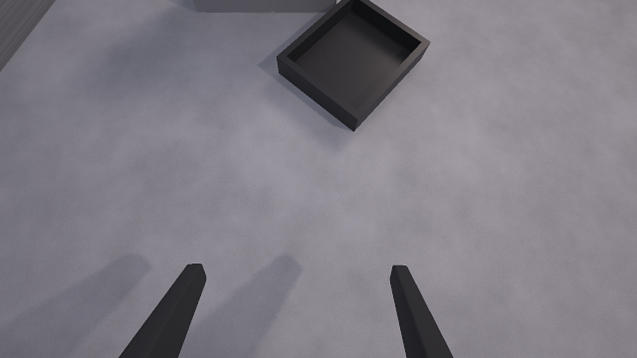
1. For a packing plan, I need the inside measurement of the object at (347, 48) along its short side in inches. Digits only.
2.6
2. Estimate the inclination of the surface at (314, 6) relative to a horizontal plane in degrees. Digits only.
90
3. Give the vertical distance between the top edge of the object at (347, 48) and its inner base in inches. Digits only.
0.5
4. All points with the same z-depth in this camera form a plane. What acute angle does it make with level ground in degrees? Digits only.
17
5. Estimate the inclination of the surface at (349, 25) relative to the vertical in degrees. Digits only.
90
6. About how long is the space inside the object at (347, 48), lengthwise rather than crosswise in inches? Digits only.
3.1
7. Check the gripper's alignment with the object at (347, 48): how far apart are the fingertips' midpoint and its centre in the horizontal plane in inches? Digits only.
6.3
